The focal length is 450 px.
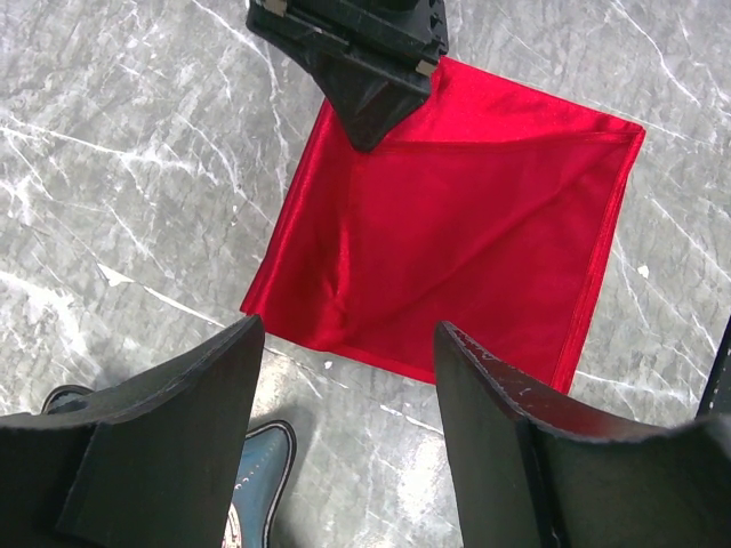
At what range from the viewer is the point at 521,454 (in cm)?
6.6

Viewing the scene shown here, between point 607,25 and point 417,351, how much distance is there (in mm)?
310

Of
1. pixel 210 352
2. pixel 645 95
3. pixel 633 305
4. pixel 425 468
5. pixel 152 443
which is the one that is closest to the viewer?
pixel 152 443

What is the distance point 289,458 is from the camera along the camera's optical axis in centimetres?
26.0

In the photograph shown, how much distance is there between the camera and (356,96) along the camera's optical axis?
261 mm

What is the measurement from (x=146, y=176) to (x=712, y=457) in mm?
353

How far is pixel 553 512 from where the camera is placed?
0.061 metres

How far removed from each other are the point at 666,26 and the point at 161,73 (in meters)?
0.408

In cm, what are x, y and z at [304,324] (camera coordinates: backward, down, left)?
(-30.8, 3.3, 4.1)

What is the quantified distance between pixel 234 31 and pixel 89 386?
0.281 metres

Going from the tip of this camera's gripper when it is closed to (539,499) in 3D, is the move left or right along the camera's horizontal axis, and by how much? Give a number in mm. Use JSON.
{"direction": "right", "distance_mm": 30}

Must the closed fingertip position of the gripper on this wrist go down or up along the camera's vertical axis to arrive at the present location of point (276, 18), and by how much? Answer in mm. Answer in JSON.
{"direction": "up", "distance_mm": 139}

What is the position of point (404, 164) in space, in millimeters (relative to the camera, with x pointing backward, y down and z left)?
(-331, -83, -30)

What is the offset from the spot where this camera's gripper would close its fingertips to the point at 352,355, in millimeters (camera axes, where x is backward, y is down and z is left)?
(-160, 37, 2)

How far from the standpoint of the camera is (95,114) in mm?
327

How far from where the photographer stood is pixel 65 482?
55 millimetres

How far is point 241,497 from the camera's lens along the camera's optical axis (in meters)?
0.275

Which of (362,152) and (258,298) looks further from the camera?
(362,152)

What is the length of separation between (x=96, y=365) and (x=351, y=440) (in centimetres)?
18.0

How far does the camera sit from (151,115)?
0.330m

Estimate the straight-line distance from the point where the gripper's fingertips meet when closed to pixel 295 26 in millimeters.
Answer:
152

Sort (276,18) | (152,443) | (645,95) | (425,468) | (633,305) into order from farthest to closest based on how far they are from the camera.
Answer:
1. (645,95)
2. (633,305)
3. (425,468)
4. (276,18)
5. (152,443)

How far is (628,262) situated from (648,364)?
7.6 cm

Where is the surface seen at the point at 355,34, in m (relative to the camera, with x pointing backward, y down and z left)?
(-0.218, -0.119, 0.004)

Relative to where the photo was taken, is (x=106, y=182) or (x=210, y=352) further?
(x=106, y=182)

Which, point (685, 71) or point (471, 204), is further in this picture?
point (685, 71)

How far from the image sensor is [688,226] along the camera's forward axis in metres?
0.341
